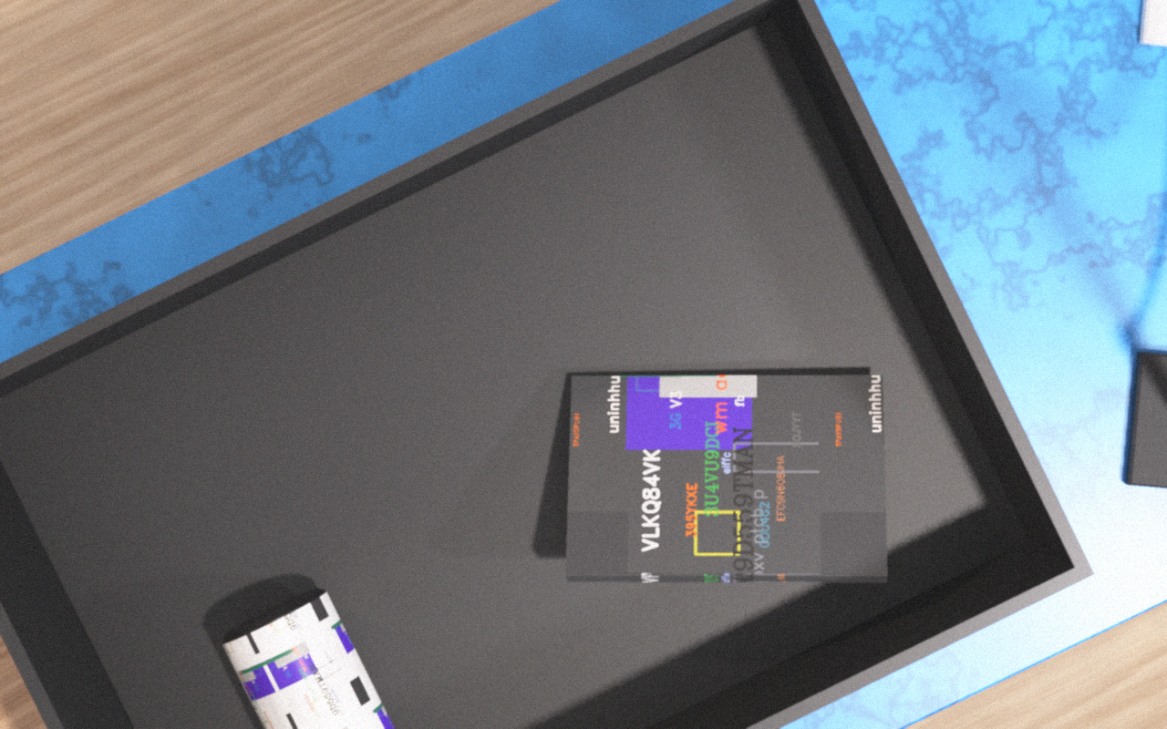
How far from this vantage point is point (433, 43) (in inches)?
96.32

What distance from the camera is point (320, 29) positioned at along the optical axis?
96.32 inches

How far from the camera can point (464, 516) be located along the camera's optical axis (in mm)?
1754

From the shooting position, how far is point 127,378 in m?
1.752

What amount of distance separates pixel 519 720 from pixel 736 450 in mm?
233

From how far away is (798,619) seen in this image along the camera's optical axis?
5.761 feet

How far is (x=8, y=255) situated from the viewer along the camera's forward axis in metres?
2.453

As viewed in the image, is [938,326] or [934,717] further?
[934,717]

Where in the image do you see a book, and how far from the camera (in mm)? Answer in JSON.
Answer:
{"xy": [727, 479], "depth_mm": 1702}

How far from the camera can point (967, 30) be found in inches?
68.80

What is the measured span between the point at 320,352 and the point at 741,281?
0.918 feet

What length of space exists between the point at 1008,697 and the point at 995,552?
0.743 metres

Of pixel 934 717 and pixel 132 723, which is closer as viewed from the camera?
pixel 132 723

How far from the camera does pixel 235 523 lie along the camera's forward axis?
69.08 inches

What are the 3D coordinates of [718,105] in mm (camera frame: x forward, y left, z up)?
(1746, -88, 170)

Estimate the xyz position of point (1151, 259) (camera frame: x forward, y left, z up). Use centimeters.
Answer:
(175.2, -37.2, 6.9)

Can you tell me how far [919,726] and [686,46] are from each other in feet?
3.358

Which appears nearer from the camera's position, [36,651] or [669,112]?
[36,651]
